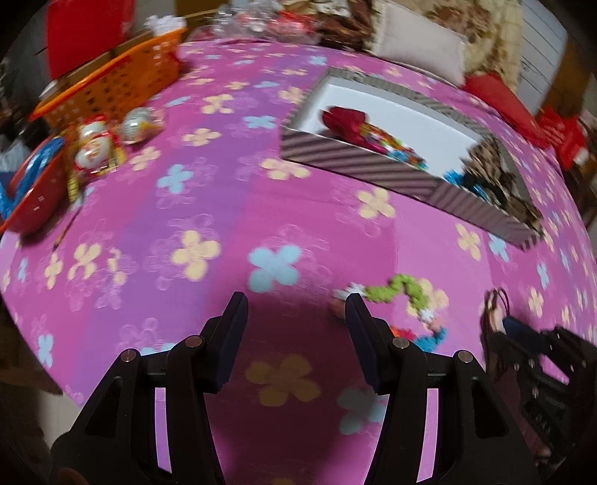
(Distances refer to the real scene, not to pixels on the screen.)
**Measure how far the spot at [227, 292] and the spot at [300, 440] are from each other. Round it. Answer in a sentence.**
The actual distance between the spot at [227, 292] and the spot at [300, 440] is close to 11 cm.

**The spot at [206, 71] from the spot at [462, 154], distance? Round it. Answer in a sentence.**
The distance of the spot at [206, 71] from the spot at [462, 154] is about 50 cm.

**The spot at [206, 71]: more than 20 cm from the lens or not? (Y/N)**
Y

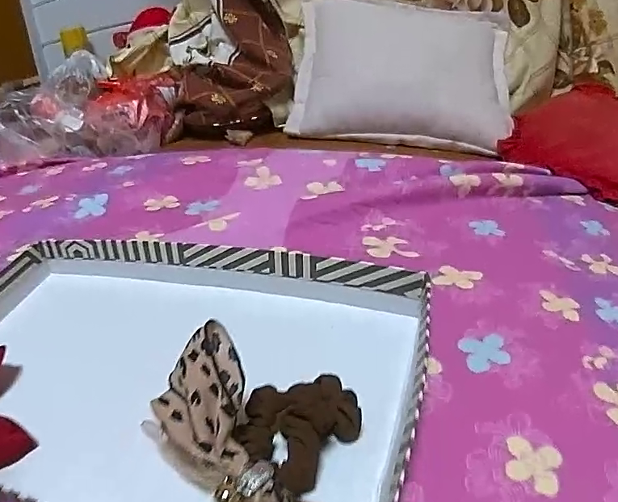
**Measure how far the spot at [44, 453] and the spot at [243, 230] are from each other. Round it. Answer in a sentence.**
The actual distance between the spot at [44, 453] and the spot at [243, 230] is close to 27 cm.

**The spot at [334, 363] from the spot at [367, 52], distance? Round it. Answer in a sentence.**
The distance of the spot at [334, 363] from the spot at [367, 52] is about 77 cm.

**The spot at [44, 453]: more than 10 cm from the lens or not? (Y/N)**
Y

